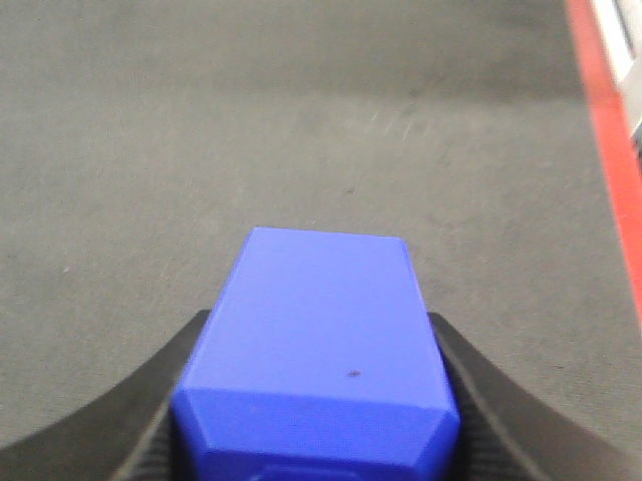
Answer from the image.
What depth does the camera see the small blue block at column 321, row 331 at?
Answer:
0.099 m.
What depth does the camera see the point at column 177, row 54 at?
Answer:
0.609 m.
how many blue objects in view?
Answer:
just one
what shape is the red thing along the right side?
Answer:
long, narrow strip
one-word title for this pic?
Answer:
Block
